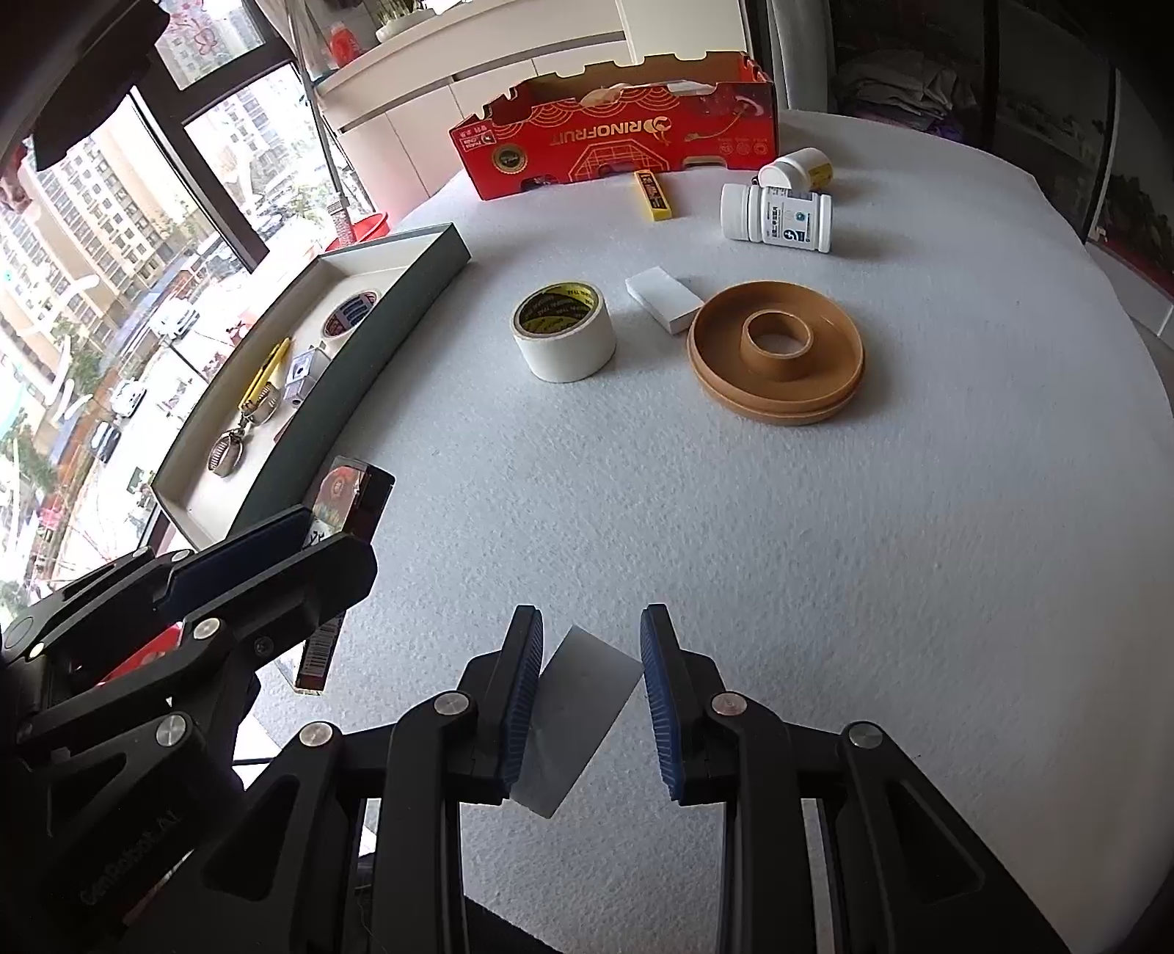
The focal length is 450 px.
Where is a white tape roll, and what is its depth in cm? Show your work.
Pixel: (564, 336)
Endpoints: (518, 347), (608, 317)
Size in the image = √((608 - 518)² + (347 - 317)²) = 95 px
Physical size ≈ 4.4 cm
Distance = focal length · physical size / size in the image = 450 · 4.4 / 95 = 20.8 cm
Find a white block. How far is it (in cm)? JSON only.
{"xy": [658, 293], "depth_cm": 21.9}
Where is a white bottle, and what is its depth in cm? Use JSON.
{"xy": [756, 213], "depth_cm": 21.5}
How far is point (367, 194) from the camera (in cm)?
129.9
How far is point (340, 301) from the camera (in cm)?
33.8
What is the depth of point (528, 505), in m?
0.191
